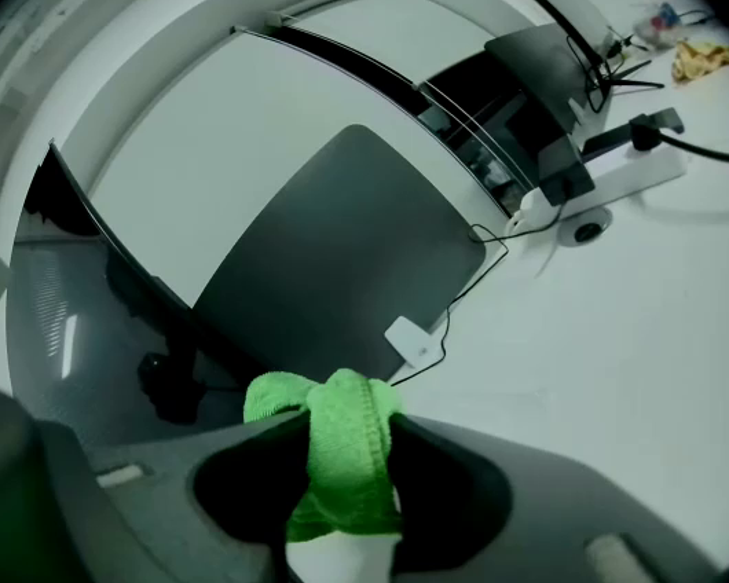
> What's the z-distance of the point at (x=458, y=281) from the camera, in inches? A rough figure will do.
It's about 10 in away.
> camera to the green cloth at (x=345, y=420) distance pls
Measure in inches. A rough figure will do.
About 3 in from the camera.
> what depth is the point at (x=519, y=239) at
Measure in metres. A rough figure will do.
0.25 m, roughly.
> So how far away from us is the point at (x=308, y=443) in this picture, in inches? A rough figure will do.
3 in from the camera.
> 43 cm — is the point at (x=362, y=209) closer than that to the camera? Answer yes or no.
yes
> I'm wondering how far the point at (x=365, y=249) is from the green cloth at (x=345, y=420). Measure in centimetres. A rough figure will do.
My estimate is 19 cm.
